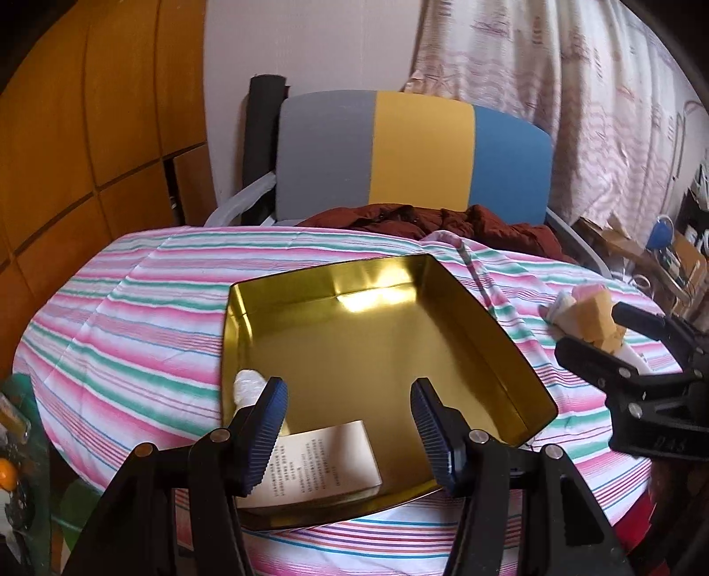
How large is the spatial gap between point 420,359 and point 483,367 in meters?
0.08

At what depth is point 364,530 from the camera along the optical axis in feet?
0.52

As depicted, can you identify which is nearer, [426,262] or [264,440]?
[264,440]

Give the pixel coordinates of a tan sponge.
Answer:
(594, 315)

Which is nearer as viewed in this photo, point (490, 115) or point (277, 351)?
point (277, 351)

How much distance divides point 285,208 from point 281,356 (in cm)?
88.1

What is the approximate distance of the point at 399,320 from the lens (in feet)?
1.12

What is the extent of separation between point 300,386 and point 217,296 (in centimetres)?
20.8

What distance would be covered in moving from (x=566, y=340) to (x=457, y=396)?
0.16m

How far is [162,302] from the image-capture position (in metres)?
0.36

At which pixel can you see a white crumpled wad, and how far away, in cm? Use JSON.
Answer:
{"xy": [247, 384], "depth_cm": 21.9}

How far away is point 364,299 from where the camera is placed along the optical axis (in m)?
0.37

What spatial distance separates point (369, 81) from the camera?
2.884 ft

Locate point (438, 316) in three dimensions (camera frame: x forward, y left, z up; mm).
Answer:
(348, -118, -9)

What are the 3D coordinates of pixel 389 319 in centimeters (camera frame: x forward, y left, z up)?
(34.2, -5.1, -1.3)

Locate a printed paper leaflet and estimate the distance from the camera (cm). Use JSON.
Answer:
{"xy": [326, 465], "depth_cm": 15.3}

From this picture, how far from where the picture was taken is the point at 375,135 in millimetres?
839

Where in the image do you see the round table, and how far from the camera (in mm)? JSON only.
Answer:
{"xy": [133, 310], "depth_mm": 347}

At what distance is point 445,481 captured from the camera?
6.7 centimetres

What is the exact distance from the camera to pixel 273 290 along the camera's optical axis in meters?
0.34

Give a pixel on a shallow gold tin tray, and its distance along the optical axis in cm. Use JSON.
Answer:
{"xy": [414, 340], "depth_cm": 31.7}

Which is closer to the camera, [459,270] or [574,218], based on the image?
[459,270]
